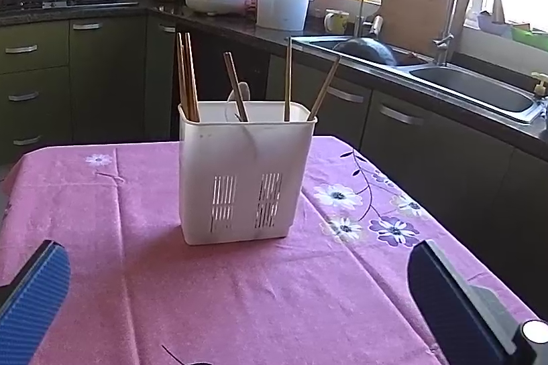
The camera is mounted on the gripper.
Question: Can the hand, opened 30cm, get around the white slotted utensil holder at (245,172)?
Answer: Yes

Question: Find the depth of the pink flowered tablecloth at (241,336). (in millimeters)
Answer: Roughly 354mm from the viewpoint.

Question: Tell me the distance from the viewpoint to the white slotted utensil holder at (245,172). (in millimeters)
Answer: The camera is 444mm from the white slotted utensil holder at (245,172).

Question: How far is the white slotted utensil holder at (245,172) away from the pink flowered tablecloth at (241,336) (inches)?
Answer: 6.8in or so.

